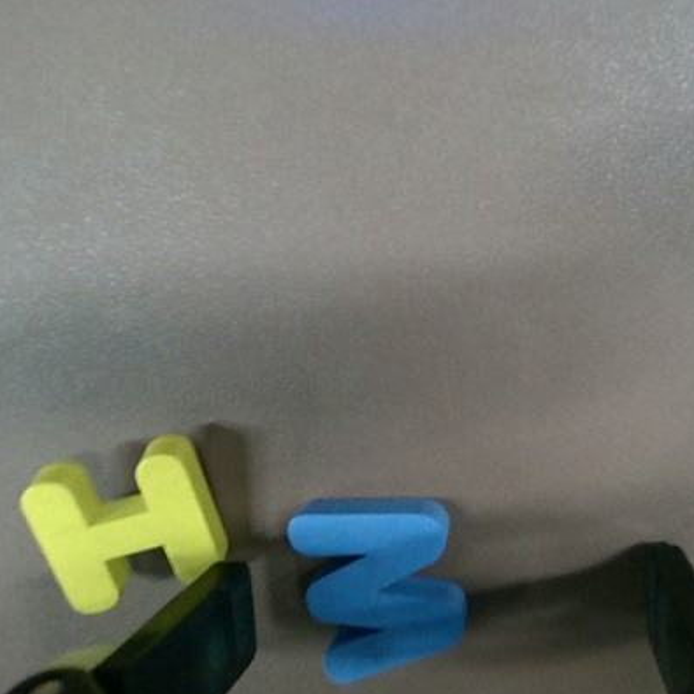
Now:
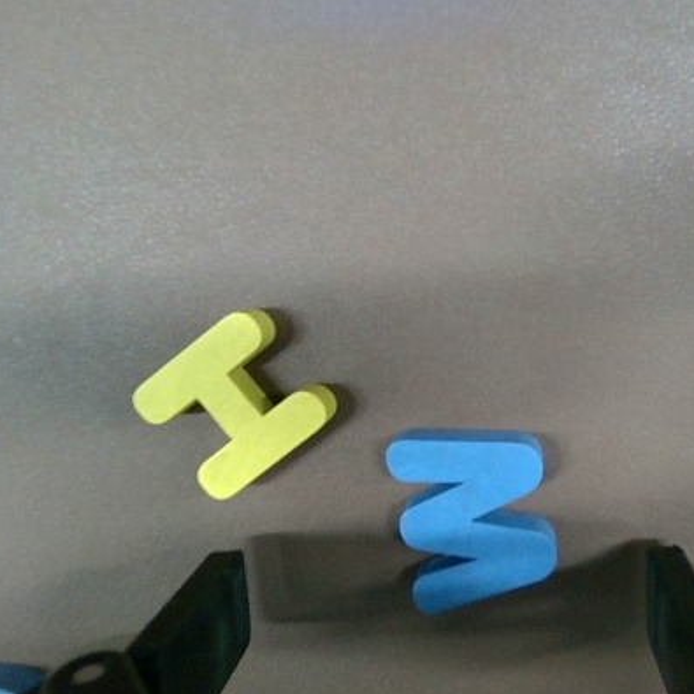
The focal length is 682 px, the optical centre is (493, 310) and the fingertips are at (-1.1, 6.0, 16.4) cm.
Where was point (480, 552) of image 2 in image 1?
[387, 623]
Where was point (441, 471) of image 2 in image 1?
[344, 544]
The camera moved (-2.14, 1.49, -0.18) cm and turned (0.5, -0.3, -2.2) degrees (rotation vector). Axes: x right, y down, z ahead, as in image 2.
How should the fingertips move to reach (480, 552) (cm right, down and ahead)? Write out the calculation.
Same point in image 1: (387, 623)
Lens distortion: small
Corrected for the turn = (387, 623) rotated by (-0.5, 0.3, 2.2) degrees = (378, 626)
Parallax in x = 378 - 480 = -102 px
Pixels from centre = 378 - 493 = -115 px
Depth = (focal length * move right - pixels from centre * move ahead) / parallax = (682 * (-2.14) - (-115) * (-0.18)) / (-102) = (-1459.48 - 20.7) / (-102) = -1480.18 / (-102) = 14.5 cm
Right of the camera = (x - centre x) * depth / focal length = (480 - 493) * 14.5 / 682 = -0.3 cm
Down from the camera = (y - centre y) * depth / focal length = (552 - 310) * 14.5 / 682 = 5.1 cm
From the fingertips = (right, down, depth) - fingertips = (-0.3, 5.1, 14.5) - (-1.1, 6.0, 16.4) = (0.8, -0.9, -1.9) cm
Is that point where the fingertips would close? yes
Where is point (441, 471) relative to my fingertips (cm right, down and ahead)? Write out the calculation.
Same point in image 1: (344, 544)
Lens distortion: small
Corrected for the turn = (344, 544) rotated by (-0.5, 0.3, 2.2) degrees = (338, 545)
Parallax in x = 338 - 441 = -103 px
Pixels from centre = 338 - 493 = -155 px
Depth = (focal length * move right - pixels from centre * move ahead) / parallax = (682 * (-2.14) - (-155) * (-0.18)) / (-103) = (-1459.48 - 27.9) / (-103) = -1487.38 / (-103) = 14.4 cm
Right of the camera = (x - centre x) * depth / focal length = (441 - 493) * 14.4 / 682 = -1.1 cm
Down from the camera = (y - centre y) * depth / focal length = (471 - 310) * 14.4 / 682 = 3.4 cm
From the fingertips = (right, down, depth) - fingertips = (-1.1, 3.4, 14.4) - (-1.1, 6.0, 16.4) = (0.0, -2.6, -2.0) cm
Is that point where the fingertips would close? no
